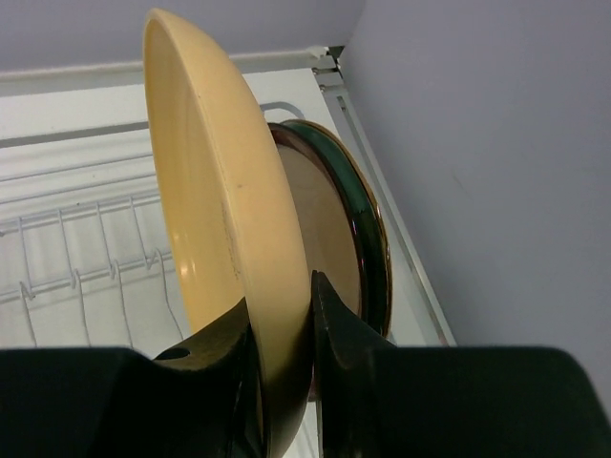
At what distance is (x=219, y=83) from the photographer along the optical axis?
0.104m

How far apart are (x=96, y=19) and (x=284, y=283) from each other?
0.417 meters

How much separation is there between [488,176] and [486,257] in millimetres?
83

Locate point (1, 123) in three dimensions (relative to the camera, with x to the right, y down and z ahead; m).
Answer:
(-0.306, -0.108, 0.373)

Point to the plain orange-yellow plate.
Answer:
[220, 219]

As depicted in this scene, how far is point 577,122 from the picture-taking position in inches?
11.02

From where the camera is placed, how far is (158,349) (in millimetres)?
342

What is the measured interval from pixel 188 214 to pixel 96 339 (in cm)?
16.8

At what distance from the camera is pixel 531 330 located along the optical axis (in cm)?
35.9

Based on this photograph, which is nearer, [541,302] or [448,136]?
[541,302]

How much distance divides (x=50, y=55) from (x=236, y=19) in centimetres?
20.3

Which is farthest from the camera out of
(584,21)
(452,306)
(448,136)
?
(452,306)

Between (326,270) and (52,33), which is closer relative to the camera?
(326,270)

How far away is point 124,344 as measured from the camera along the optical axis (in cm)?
33.5

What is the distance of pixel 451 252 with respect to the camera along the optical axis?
1.408 feet

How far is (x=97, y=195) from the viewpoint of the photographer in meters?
0.375

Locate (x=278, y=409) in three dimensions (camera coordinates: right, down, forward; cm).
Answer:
(-0.8, 4.7, 9.9)

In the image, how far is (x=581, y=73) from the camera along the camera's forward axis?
269mm
